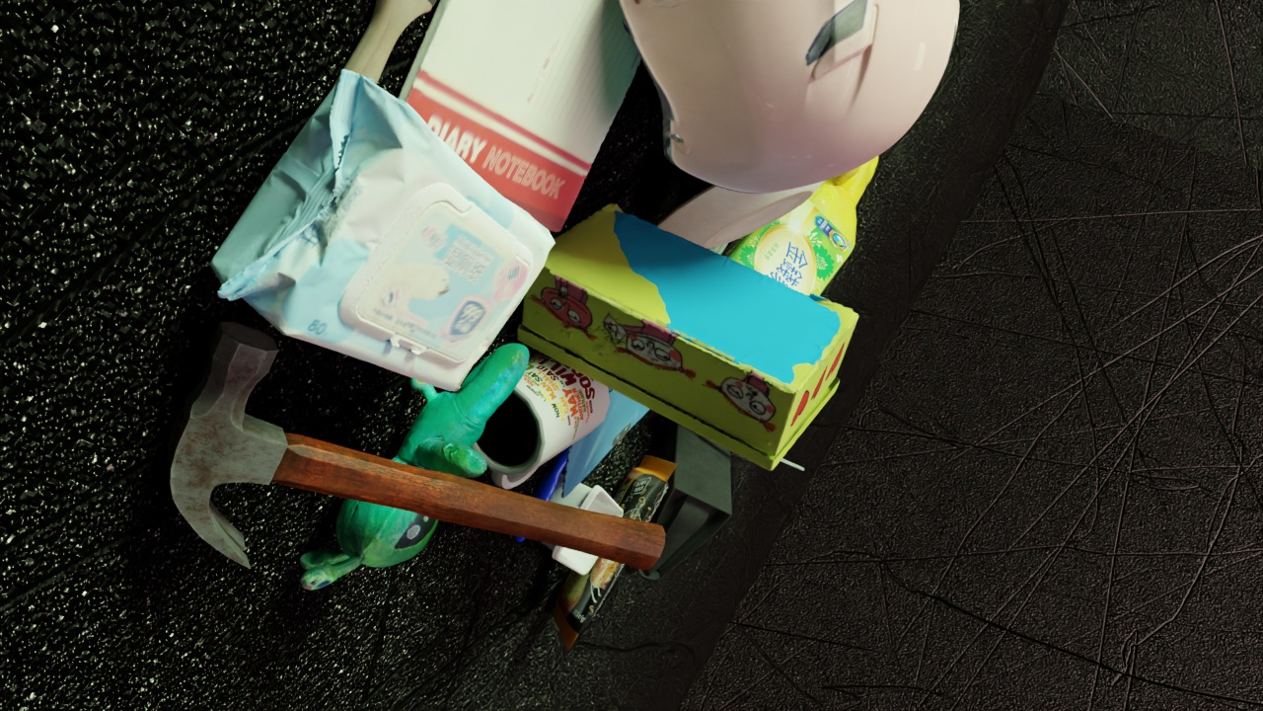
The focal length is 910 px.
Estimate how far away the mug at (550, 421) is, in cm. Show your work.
Endpoints: (578, 372), (501, 487)
True size ≈ 10.5 cm
Size in the image = √((578 - 501)² + (487 - 372)²) = 138 px
Depth = focal length × true size / size in the image = 910 × 10.5 / 138 = 69.2 cm
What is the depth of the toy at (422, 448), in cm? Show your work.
Endpoints: (524, 346), (304, 588)
True size ≈ 20.7 cm
Size in the image = √((524 - 304)² + (588 - 346)²) = 327 px
Depth = focal length × true size / size in the image = 910 × 20.7 / 327 = 57.6 cm
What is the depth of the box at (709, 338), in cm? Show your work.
Endpoints: (549, 251), (830, 398)
True size ≈ 23.1 cm
Size in the image = √((830 - 549)² + (398 - 251)²) = 317 px
Depth = focal length × true size / size in the image = 910 × 23.1 / 317 = 66.3 cm
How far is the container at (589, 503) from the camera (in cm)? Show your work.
Endpoints: (600, 486), (557, 561)
True size ≈ 8.8 cm
Size in the image = √((600 - 557)² + (561 - 486)²) = 86 px
Depth = focal length × true size / size in the image = 910 × 8.8 / 86 = 93.1 cm
